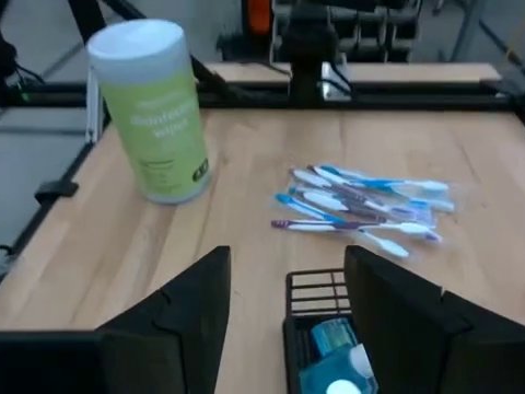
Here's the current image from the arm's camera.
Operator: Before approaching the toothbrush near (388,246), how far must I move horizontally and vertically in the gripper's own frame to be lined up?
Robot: right by 15.4 cm, down by 14.9 cm
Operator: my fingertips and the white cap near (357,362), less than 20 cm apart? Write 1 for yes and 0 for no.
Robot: 0
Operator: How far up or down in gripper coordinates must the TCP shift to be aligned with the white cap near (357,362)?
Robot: down by 19.5 cm
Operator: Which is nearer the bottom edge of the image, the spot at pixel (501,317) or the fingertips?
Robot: the spot at pixel (501,317)
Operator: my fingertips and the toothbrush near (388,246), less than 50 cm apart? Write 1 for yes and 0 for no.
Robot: 1
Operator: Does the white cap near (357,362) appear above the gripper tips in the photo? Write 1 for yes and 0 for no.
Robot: 0
